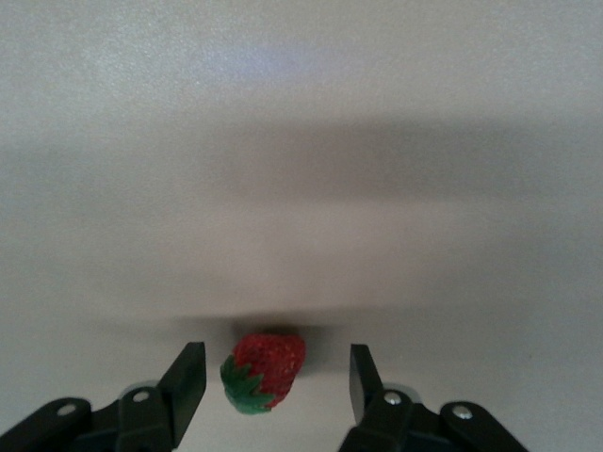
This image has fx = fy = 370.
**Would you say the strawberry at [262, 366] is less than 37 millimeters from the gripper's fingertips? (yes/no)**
Yes

